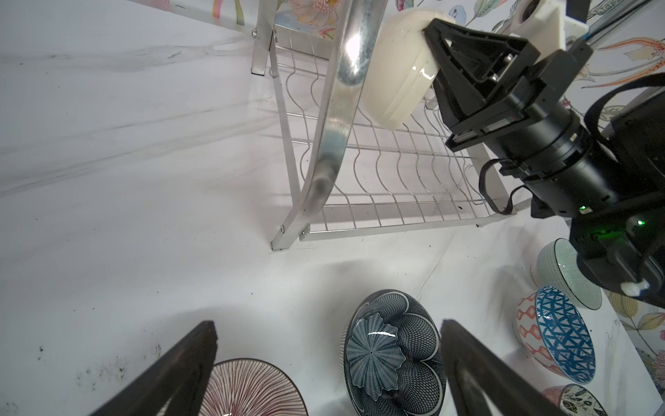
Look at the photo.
Q: Check whether the blue lattice bowl at 389,348 lies right of the TCP. Answer in JSON.
A: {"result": true}
Q: From the fingertips, how far forward (along the gripper axis) is the blue lattice bowl at 389,348, in cm? Round it. Answer in JSON.
A: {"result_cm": 10}
